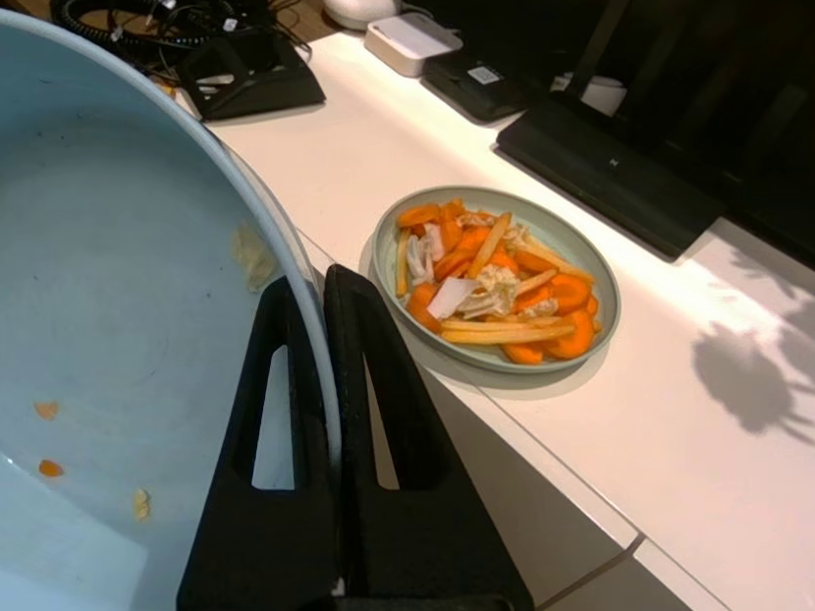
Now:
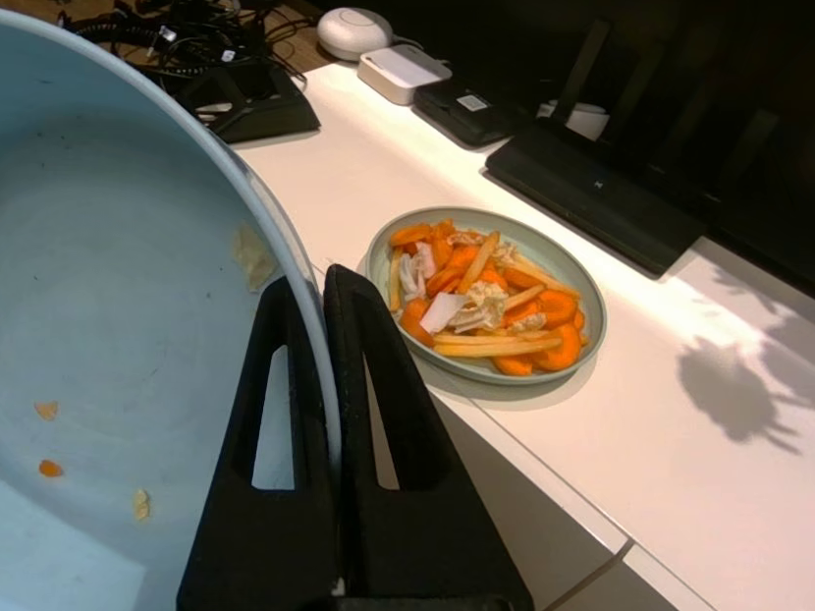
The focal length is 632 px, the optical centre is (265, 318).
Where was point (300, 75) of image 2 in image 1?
[305, 45]
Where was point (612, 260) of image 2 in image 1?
[626, 242]
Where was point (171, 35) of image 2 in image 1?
[170, 3]
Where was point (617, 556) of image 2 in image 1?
[626, 551]
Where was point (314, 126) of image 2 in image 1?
[319, 99]
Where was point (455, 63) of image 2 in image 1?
[466, 32]
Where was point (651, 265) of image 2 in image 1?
[667, 247]
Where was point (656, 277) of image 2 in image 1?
[671, 260]
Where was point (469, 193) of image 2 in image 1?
[480, 171]
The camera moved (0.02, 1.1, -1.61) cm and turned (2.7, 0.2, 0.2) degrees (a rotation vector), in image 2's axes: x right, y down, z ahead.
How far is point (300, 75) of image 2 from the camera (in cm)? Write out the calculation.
Same point in image 1: (305, 45)
Lens distortion: small
With the camera's turn undone = (305, 45) rotated by (-2.7, -0.2, -0.2) degrees = (301, 80)
Disparity in y = 80 - 75 = 5 px, too small to triangulate
Depth by eye ≈ 77.7 cm
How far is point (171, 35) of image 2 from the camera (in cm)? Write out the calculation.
Same point in image 1: (170, 3)
Lens distortion: small
With the camera's turn undone = (170, 3) rotated by (-2.7, -0.2, -0.2) degrees = (169, 40)
Disparity in y = 40 - 35 = 5 px, too small to triangulate
Depth by eye ≈ 76.6 cm
